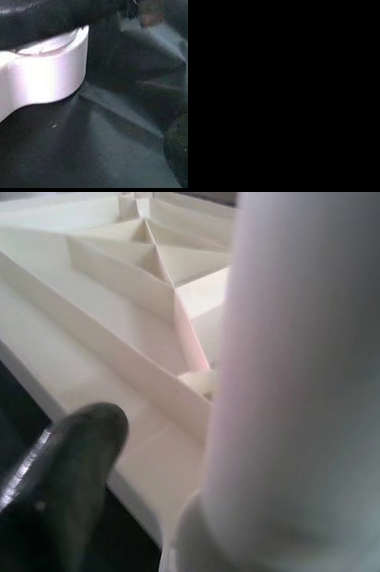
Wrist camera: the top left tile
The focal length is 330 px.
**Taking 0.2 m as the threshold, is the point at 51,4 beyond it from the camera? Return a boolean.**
false

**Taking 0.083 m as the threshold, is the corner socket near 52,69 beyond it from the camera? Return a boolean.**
true

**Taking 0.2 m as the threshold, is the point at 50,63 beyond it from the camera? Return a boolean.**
false

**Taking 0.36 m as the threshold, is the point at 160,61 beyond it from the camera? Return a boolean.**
false

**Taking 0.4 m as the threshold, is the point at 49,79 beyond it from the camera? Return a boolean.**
false

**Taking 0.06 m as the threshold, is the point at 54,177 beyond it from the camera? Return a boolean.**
true

